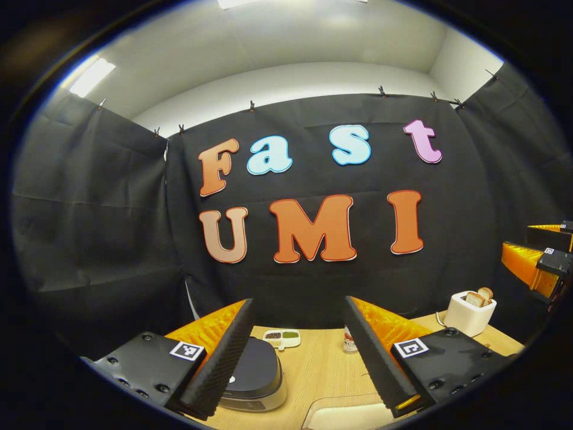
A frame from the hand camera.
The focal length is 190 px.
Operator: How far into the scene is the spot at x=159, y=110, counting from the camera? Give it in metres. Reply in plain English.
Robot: Seen from the camera, the spot at x=159, y=110 lies at a depth of 1.546 m.
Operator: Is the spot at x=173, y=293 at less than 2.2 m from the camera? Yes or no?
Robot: yes
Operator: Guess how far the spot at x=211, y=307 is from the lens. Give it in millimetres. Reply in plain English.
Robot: The spot at x=211, y=307 is at a depth of 1059 mm.
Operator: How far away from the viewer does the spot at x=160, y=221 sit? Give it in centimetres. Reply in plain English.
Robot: From the viewpoint of this photo, the spot at x=160, y=221 is 101.3 cm away.
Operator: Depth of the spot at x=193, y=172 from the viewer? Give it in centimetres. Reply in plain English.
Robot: The range from the camera to the spot at x=193, y=172 is 108.2 cm.
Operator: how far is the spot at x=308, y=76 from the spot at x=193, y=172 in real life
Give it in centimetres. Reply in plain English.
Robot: Measured point to point, the spot at x=193, y=172 and the spot at x=308, y=76 are 152.0 cm apart.
